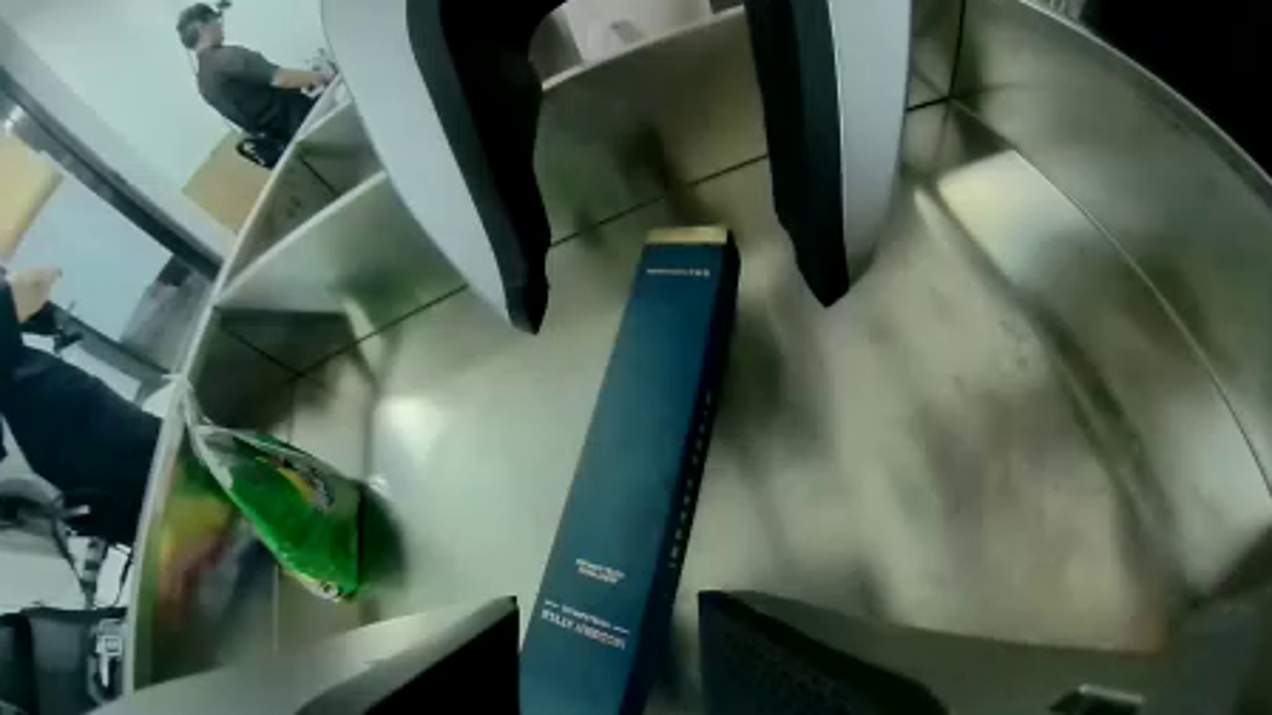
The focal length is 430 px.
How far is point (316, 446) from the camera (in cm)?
22.7
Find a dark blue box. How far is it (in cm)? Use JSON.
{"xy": [597, 634], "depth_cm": 12.4}
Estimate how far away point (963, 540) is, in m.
0.118
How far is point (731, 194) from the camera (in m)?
0.199
